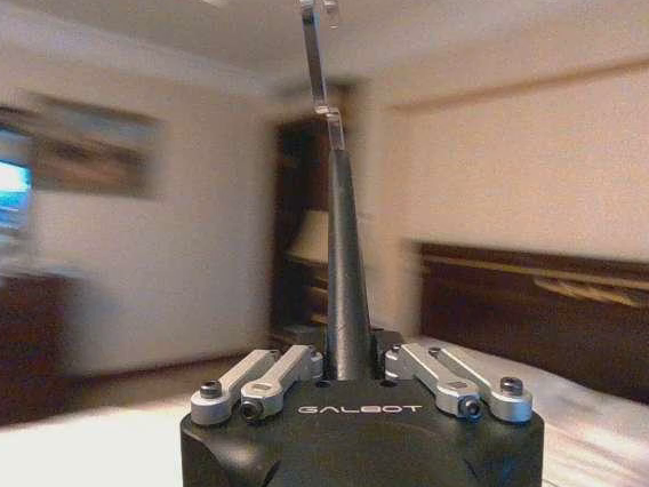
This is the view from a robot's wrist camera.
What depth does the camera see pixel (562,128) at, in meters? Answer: 2.037 meters
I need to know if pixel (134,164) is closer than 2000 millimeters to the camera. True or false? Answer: false
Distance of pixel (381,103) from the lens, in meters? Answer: 2.806 meters
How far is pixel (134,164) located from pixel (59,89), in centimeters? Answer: 64.9 centimeters
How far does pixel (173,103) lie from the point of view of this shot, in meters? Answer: 3.398 meters
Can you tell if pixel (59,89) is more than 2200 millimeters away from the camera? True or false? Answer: true
